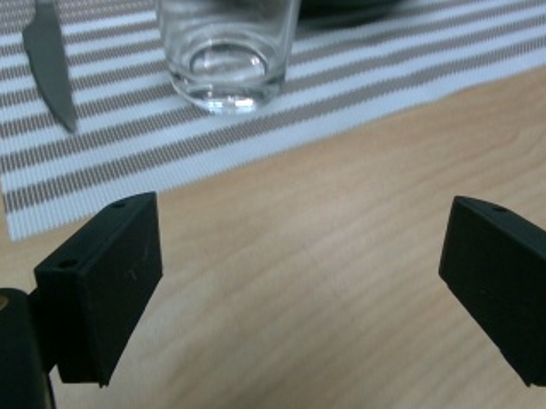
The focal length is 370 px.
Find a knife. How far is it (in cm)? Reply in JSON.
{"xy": [50, 58], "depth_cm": 20.7}
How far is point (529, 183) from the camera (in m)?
0.18
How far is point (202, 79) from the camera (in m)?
0.19
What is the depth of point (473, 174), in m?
0.18
